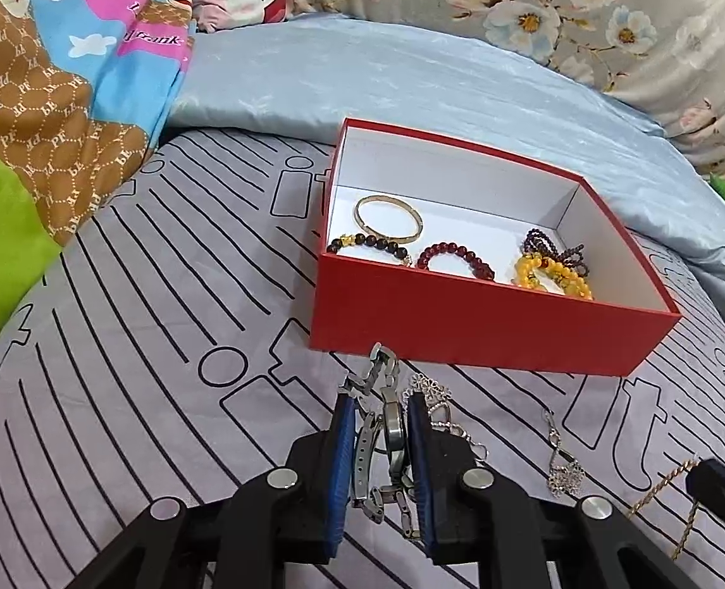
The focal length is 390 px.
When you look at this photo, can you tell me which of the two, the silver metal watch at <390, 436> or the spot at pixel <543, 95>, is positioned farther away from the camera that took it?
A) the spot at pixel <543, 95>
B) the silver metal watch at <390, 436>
A)
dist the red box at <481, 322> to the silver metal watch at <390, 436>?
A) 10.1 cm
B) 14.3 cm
A)
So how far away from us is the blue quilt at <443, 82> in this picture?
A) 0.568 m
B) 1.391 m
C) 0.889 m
A)
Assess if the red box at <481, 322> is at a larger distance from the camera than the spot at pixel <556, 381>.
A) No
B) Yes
A)
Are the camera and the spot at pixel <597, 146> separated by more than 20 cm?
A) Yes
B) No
A)
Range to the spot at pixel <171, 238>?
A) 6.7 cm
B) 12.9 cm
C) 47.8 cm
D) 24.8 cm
D)
